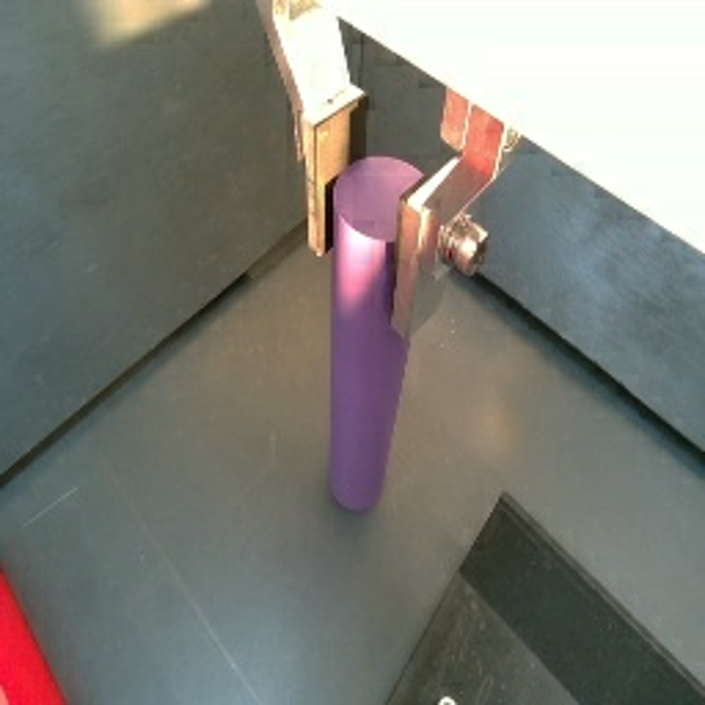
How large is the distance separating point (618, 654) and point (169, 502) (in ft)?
0.755

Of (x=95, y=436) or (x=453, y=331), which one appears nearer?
(x=95, y=436)

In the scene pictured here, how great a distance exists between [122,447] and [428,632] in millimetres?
189

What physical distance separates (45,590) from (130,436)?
0.071 meters

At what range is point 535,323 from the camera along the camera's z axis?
12.41 inches

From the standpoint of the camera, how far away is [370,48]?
35.8 cm

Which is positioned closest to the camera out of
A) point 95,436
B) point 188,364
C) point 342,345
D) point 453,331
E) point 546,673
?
point 342,345

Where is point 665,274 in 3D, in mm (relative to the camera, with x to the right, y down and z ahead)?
(202, -39, 268)

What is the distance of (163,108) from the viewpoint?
276 millimetres

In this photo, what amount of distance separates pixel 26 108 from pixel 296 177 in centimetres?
17.0

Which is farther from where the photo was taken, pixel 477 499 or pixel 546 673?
pixel 477 499

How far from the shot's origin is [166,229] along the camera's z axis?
28.1 centimetres

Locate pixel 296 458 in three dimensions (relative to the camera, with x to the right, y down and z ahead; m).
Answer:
(-0.029, 0.046, 0.258)

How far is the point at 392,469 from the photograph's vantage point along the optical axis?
258 millimetres

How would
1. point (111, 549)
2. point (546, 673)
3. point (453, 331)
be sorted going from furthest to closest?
point (453, 331) > point (111, 549) > point (546, 673)

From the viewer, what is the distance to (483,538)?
21.8 cm

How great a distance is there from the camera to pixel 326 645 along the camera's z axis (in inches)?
8.38

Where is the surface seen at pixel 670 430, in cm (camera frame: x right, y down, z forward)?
(21.3, 3.7, 27.8)

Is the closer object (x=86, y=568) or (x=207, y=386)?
(x=86, y=568)

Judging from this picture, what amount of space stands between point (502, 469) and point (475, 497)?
0.024m

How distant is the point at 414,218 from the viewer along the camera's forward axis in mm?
116

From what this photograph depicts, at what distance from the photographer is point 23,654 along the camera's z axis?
0.188m

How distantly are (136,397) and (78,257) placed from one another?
0.071m
